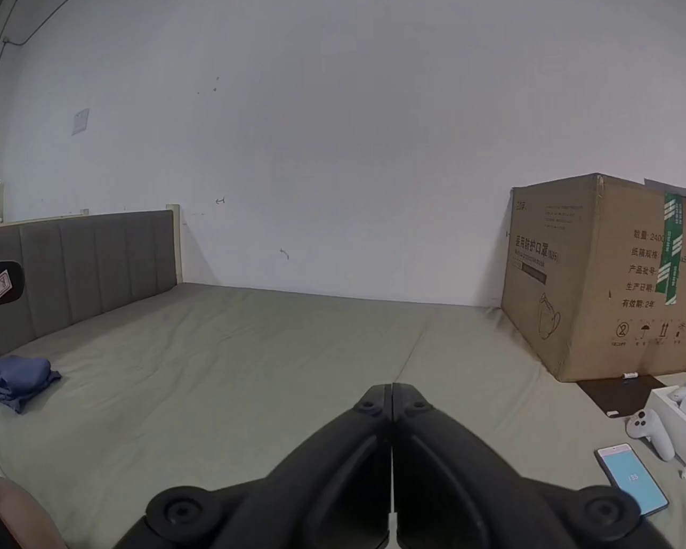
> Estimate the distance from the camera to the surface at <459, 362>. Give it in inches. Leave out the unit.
27.5
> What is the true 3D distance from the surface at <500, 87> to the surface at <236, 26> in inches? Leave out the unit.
50.9
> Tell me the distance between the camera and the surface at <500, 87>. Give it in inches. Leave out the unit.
37.7
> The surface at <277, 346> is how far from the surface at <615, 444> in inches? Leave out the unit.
31.9
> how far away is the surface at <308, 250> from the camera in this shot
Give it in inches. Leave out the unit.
50.2
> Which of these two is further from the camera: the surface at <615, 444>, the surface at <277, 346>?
surface at <277, 346>
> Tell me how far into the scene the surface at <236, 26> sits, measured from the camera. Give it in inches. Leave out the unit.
44.5
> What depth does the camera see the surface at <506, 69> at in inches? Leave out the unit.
36.7
